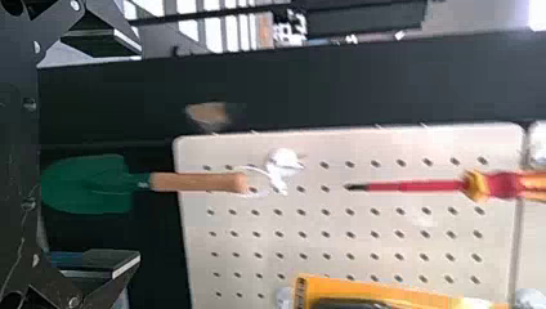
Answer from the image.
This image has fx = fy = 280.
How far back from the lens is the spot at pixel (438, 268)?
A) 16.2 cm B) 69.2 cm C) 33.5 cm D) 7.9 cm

C

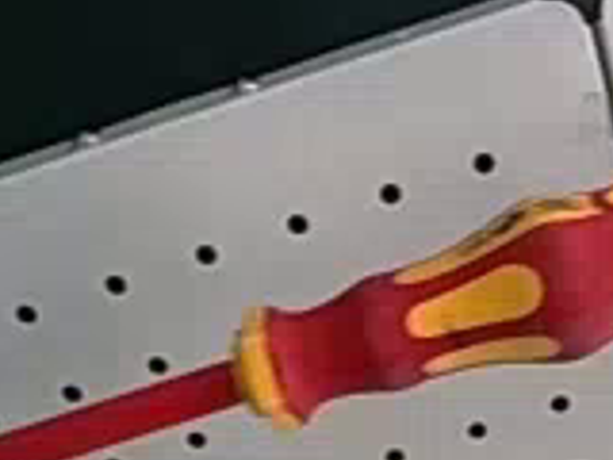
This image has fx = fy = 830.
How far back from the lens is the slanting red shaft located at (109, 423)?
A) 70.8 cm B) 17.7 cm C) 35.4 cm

B

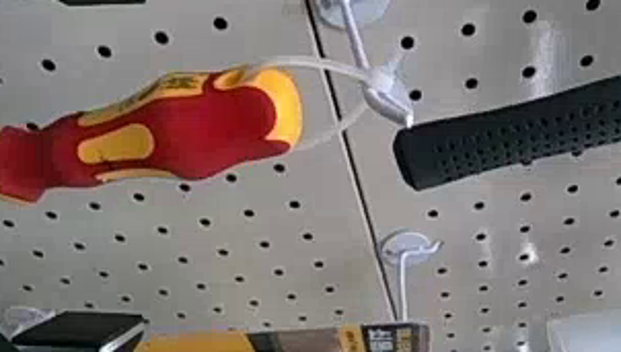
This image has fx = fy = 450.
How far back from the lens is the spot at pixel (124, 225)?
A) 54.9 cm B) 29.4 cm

B

